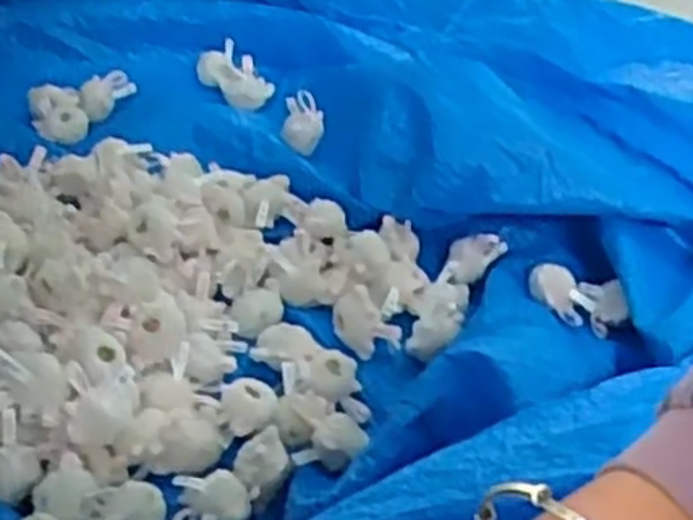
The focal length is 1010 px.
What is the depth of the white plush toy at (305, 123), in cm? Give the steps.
Endpoints: (308, 91), (299, 153)
Actual size ~ 7.8 cm
Size in pixels = sqrt((308 - 299)**2 + (153 - 91)**2) = 63 px
Distance from the camera = focal length * actual size / size in pixels = 1010 * 7.8 / 63 = 125.0 cm
